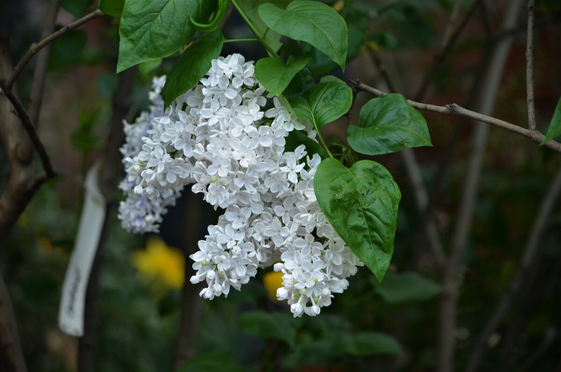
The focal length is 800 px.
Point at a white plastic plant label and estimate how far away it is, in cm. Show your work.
Location: (82, 257)
Endpoints: (68, 333), (98, 161)
Apparent span = sqrt((98 - 68)^2 + (333 - 161)^2) = 175 px
True span ≈ 15.3 cm
Distance = focal length * true span / apparent span = 800 * 15.3 / 175 = 69.9 cm
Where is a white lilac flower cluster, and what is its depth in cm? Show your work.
Location: (238, 186)
Endpoints: (155, 81), (330, 301)
Apparent span = sqrt((330 - 155)^2 + (301 - 81)^2) = 281 px
True span ≈ 17.3 cm
Distance = focal length * true span / apparent span = 800 * 17.3 / 281 = 49.3 cm
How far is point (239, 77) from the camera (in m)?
0.51
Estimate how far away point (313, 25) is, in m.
0.50
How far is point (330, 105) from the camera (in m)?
0.51
